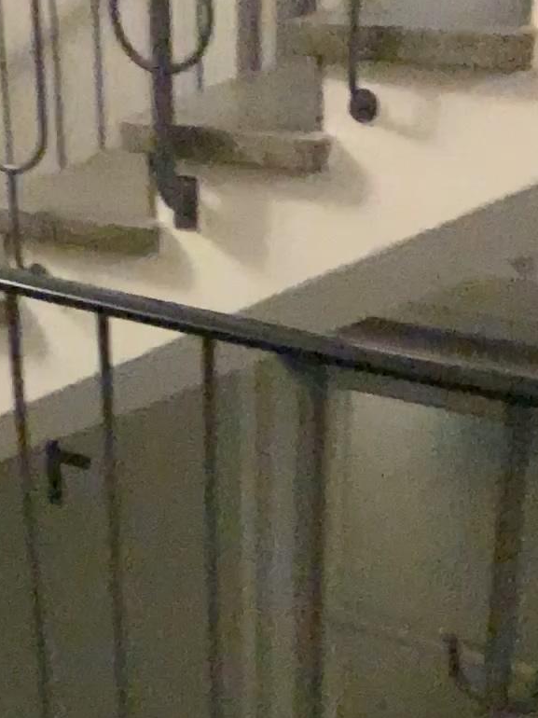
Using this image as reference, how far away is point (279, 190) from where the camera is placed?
7.65 feet

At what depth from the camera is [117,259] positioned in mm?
2487

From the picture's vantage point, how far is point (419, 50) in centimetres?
215

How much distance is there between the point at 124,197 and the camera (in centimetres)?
269

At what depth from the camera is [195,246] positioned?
240 centimetres

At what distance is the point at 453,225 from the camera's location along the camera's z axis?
227 cm
